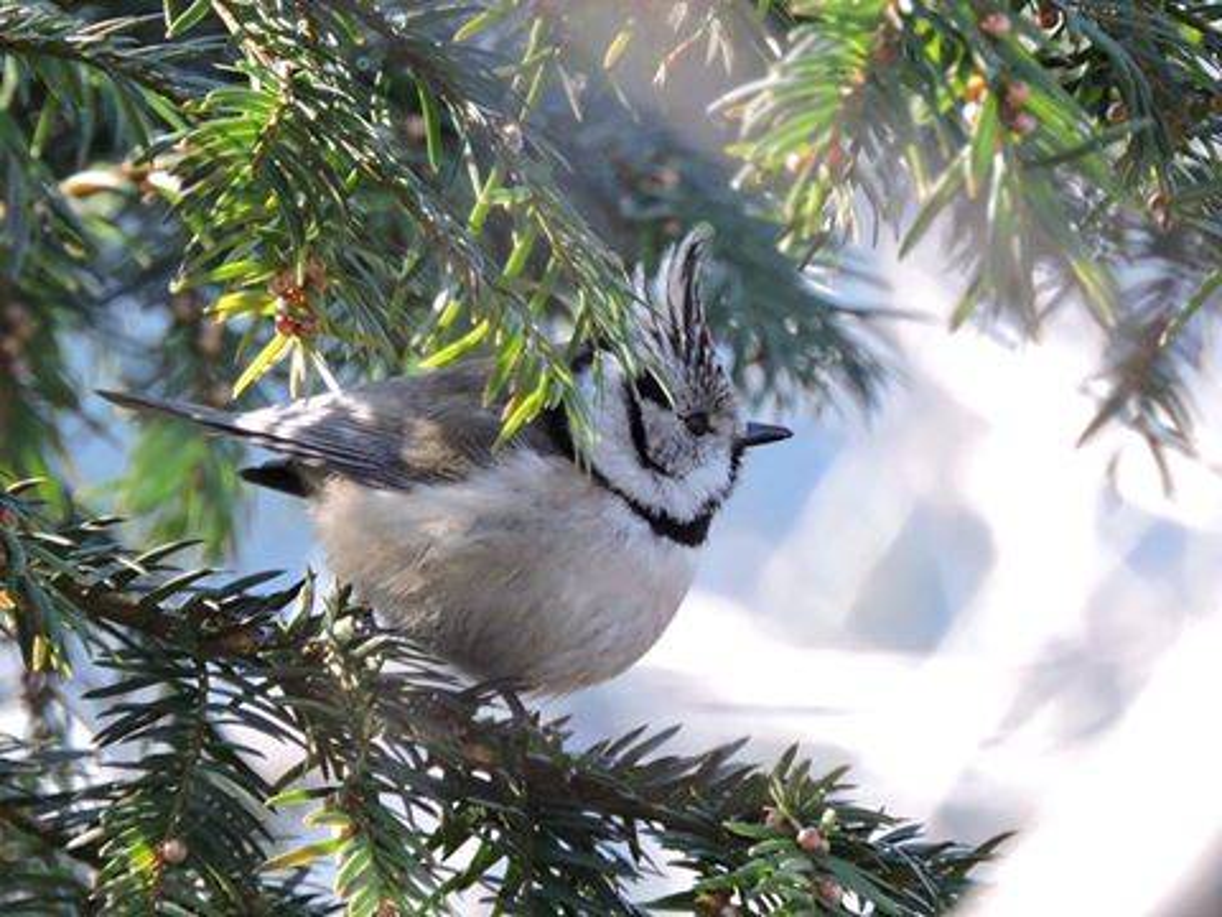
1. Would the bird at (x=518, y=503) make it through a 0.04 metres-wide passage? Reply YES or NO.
NO.
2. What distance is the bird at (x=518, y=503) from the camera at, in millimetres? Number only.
487
